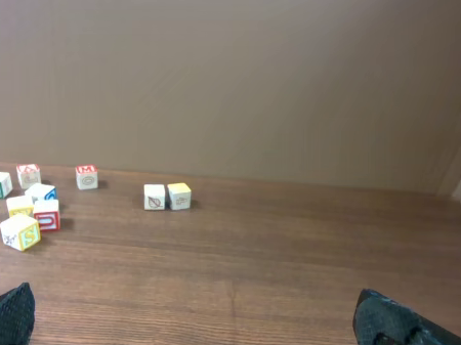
In an unaltered print of this photo, which half, right or left, should you tell a friend to check for the cream cube at column 153, row 189? Answer: left
If you traced a finger across the picture starting from its left side, would it hit the cat cube at column 21, row 230 after the cream cube at column 153, row 189? Answer: no
